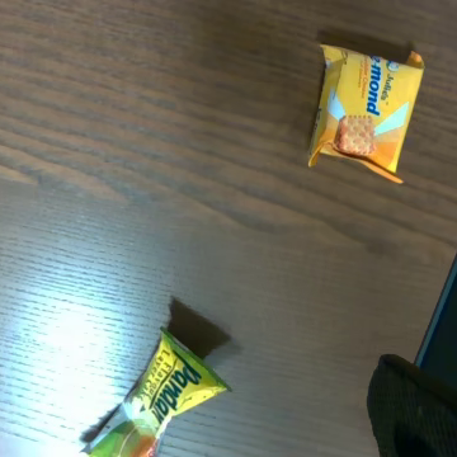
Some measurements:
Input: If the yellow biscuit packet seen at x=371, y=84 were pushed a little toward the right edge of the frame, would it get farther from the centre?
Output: yes
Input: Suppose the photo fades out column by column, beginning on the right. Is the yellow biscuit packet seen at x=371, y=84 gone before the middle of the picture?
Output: yes
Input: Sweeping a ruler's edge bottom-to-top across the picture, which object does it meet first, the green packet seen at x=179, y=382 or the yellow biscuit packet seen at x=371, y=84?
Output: the green packet
